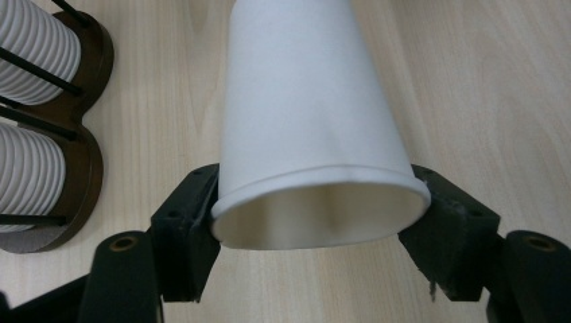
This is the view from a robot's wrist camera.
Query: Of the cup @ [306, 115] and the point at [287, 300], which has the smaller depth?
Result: The cup @ [306, 115].
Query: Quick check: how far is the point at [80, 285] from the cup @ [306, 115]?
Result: Around 6.1 cm.
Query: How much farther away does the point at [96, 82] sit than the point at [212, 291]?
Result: Around 4.9 cm.
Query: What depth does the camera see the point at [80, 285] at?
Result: Around 6.3 cm.
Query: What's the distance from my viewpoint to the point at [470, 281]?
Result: Around 6.8 cm.
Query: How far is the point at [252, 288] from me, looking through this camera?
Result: Around 17.9 cm.
